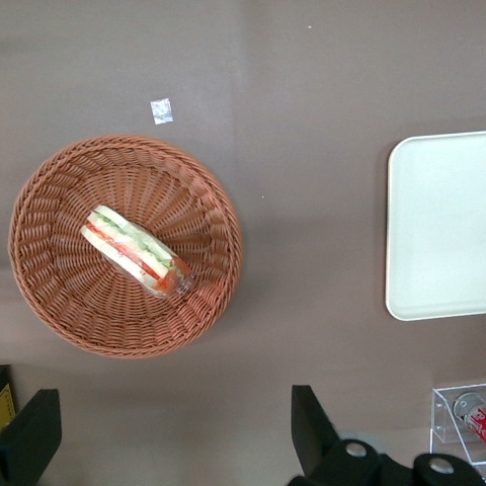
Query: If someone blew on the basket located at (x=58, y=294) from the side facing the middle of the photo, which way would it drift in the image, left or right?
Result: left
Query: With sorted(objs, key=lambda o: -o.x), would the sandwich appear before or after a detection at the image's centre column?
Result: after
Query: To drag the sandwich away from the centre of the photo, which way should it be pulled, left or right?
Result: left
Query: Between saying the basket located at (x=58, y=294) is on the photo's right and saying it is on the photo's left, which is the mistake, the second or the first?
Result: the first
